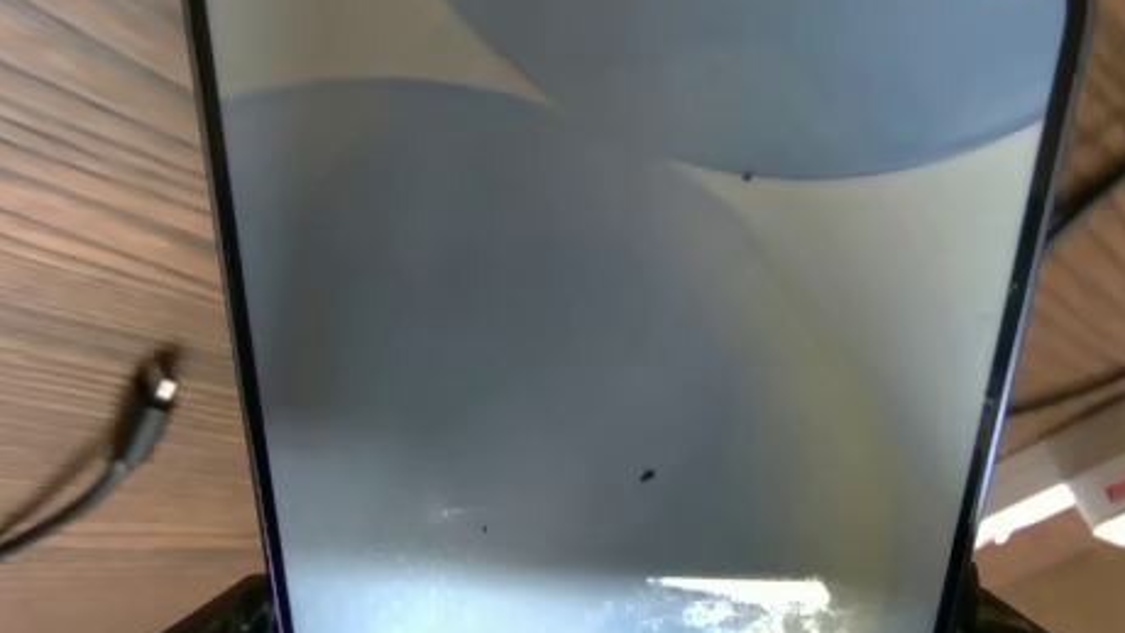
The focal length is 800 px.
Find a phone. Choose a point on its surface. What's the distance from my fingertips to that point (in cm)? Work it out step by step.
Where the fingertips would meet: pixel (618, 619), depth ≈ 9.5 cm
Phone: pixel (637, 140), depth ≈ 7.0 cm
Ahead = object depth - fingertip depth = 7.0 - 9.5 = -2.5 cm
Right of the fingertips ≈ 0.2 cm
Down from the fingertips ≈ -5.1 cm
Straight-line distance = sqrt(ahead^2 + right^2 + down^2) = sqrt((-2.5)^2 + 0.2^2 + (-5.1)^2) = 5.7 cm
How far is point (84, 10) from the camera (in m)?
0.112
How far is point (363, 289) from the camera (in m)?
0.075
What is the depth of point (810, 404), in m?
0.077
